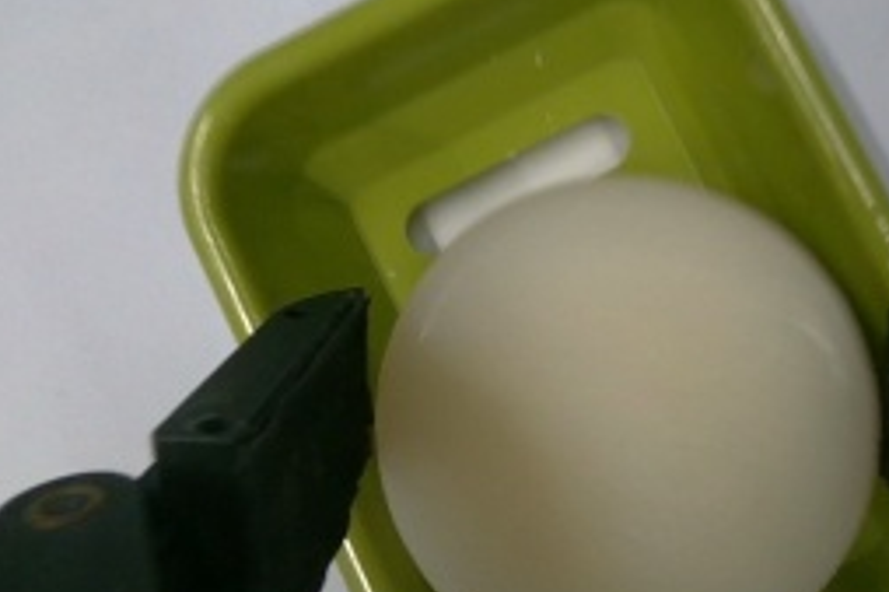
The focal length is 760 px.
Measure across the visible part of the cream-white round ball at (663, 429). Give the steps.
Physical span ≈ 5.3 cm
Edges: (379, 429), (876, 429)
Span in pixels = 876 - 379 = 497 px
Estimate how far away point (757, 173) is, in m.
0.122
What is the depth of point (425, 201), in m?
0.136
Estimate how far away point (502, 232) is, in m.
0.101
